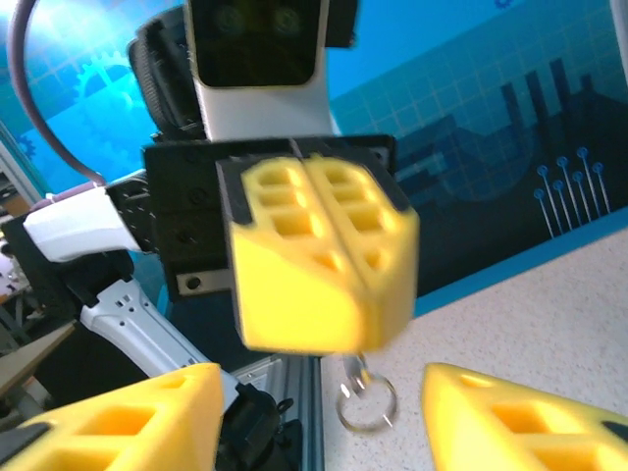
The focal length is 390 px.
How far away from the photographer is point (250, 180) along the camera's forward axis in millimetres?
108

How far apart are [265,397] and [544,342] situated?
378mm

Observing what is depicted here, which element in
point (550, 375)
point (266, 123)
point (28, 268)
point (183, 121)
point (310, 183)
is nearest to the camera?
point (310, 183)

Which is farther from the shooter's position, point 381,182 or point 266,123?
point 266,123

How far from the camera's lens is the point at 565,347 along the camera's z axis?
49.1cm

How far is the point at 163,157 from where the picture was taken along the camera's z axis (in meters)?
0.129

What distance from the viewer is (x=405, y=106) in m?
0.665

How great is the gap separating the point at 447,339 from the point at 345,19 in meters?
0.574

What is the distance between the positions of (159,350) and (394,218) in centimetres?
40.3

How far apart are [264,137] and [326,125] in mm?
26

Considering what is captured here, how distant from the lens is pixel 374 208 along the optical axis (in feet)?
0.332

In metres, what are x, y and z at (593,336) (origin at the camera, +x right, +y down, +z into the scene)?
(0.358, 0.125, 0.489)

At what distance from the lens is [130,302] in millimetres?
435

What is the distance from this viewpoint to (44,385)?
192.8 centimetres

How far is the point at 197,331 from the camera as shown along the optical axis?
0.793 meters

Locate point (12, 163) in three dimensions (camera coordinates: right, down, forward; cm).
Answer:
(-52.8, -13.3, 66.2)

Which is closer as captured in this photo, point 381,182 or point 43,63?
point 381,182

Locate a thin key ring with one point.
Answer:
[367, 402]
